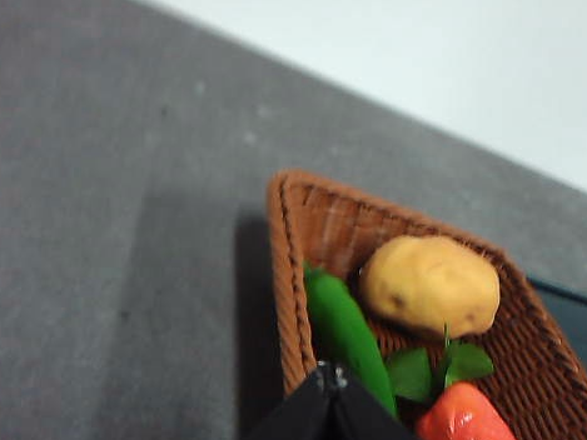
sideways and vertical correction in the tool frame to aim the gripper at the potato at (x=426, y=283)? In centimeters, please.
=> 5.6 centimeters right / 5.4 centimeters down
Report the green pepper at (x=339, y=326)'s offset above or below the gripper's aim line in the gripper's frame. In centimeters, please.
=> 6.1 centimeters down
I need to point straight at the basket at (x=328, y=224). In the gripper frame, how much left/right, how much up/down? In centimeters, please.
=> 0.2 centimeters left / 3.3 centimeters down
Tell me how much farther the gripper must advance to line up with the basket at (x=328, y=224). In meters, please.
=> approx. 0.249 meters
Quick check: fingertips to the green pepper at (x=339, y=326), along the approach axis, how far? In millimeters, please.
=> approx. 153 millimeters
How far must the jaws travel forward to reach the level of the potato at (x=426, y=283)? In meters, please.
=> approx. 0.196 meters
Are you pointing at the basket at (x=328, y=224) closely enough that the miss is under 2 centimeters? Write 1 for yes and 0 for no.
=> 0
